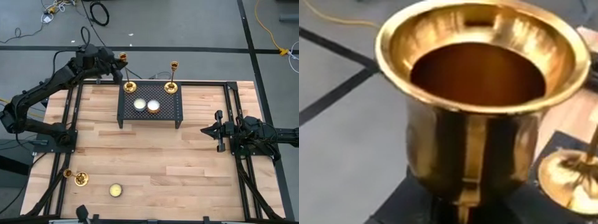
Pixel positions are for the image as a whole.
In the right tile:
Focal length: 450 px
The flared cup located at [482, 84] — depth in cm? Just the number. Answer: 9.7
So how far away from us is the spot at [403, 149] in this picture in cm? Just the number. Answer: 176.1
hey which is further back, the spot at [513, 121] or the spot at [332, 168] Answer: spot at [332, 168]
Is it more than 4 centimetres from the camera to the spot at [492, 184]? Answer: Yes.
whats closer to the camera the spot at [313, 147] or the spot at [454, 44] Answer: spot at [454, 44]
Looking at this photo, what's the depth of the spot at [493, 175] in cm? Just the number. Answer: 8.1
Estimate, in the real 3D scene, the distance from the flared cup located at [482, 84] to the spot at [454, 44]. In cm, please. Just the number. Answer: 1.1
